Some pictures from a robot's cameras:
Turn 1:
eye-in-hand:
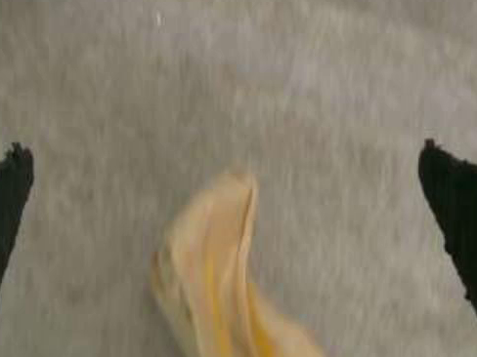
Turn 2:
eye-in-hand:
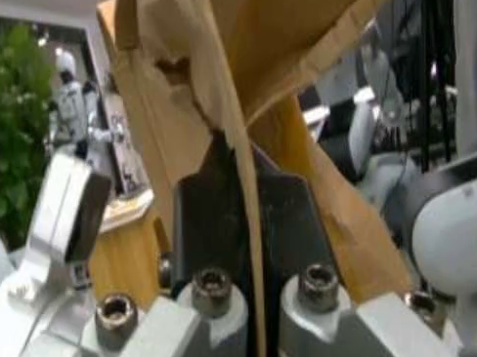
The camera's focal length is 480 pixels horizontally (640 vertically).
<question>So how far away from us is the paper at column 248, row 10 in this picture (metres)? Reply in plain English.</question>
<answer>Looks like 0.139 metres.</answer>
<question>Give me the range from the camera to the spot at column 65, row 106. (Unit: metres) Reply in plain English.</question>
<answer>Depth: 3.344 metres.</answer>
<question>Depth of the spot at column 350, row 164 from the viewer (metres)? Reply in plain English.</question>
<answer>Estimated at 1.952 metres.</answer>
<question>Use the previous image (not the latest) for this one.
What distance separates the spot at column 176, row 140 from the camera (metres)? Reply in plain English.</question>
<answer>The camera is 0.376 metres from the spot at column 176, row 140.</answer>
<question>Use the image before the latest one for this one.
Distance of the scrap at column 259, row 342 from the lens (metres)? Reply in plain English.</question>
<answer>It's roughly 0.300 metres from the lens.</answer>
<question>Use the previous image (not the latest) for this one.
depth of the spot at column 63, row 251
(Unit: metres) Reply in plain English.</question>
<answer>That's 0.313 metres.</answer>
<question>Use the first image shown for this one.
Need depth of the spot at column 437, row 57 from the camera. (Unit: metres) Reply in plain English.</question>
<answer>Maybe 0.513 metres.</answer>
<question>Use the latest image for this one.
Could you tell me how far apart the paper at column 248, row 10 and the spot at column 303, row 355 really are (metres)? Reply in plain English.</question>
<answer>It's about 0.079 metres.</answer>
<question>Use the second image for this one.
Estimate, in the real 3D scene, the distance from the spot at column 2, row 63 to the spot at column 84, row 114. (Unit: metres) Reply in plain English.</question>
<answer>That's roughly 0.638 metres.</answer>
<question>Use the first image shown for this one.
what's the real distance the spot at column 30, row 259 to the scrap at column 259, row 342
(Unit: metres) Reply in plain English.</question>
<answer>Straight line: 0.155 metres.</answer>
